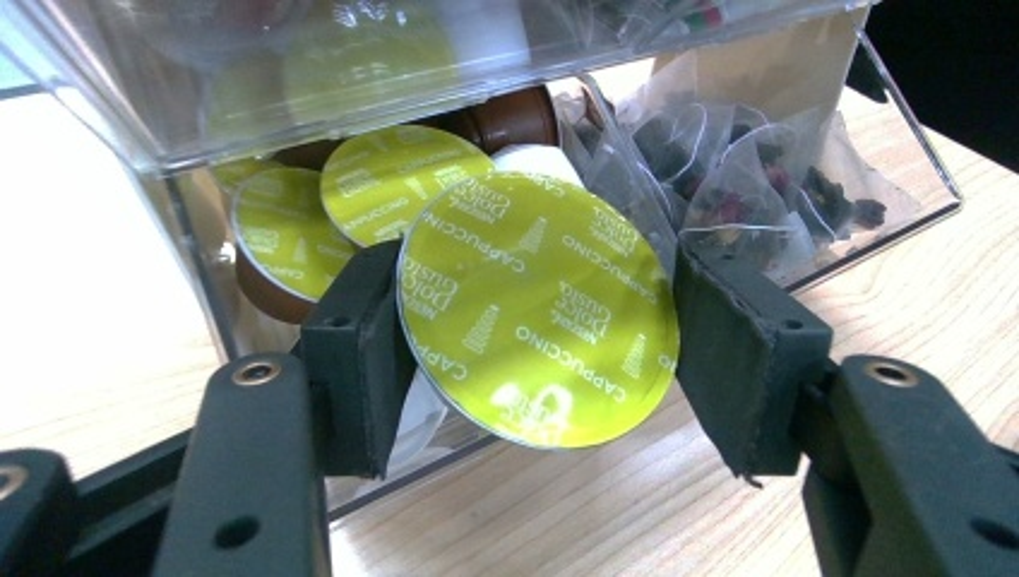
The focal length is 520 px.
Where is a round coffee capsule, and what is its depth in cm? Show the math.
Location: (537, 294)
Opposite edges: (431, 204), (644, 417)
Apparent size = √((644 − 431)² + (417 − 204)²) = 301 px
Real size ≈ 4.8 cm
Distance from the camera = focal length × real size ÷ apparent size = 520 × 4.8 ÷ 301 = 8.3 cm
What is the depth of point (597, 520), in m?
0.193
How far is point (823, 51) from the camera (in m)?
0.223
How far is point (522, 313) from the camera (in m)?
0.080
